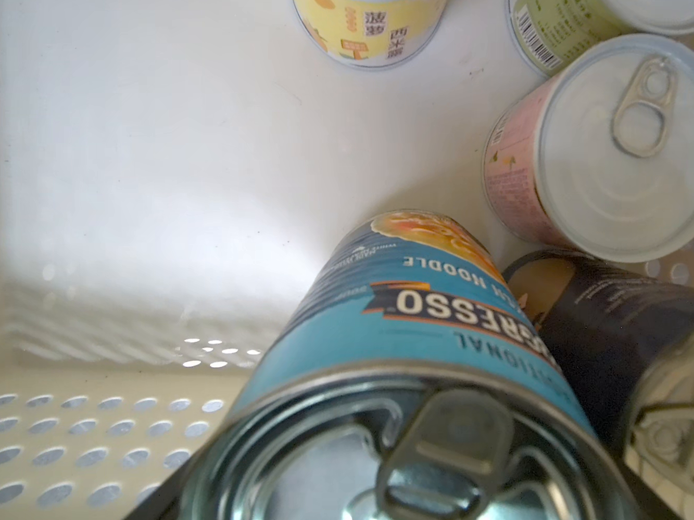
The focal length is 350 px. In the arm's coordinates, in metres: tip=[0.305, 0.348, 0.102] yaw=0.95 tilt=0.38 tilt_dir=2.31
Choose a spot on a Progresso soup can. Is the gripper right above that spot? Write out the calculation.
Progresso soup can: at (403, 314)
Going straight down, the gripper lands at: (382, 323)
Gap right in the picture: about -0.001 m
Gap up in the picture: about 0.039 m
Picture right, in the arm's axes = (cos(yaw), sin(yaw)) = (cos(0.95), sin(0.95)) = (0.582, 0.813)
Picture up, in the arm's axes = (-sin(yaw), cos(yaw)) = (-0.813, 0.582)
Move = gap right * picture right + gap up * picture up = -0.001 * (0.582, 0.813) + 0.039 * (-0.813, 0.582) = (-0.032, 0.022) m
Goal = tip + move = (0.305, 0.348) + (-0.032, 0.022) = (0.273, 0.370) m
Distance to move = sqrt((-0.032)^2 + 0.022^2) = 0.039 m
Lined up (within 0.02 m)? 0.039 >= 0.02, so no
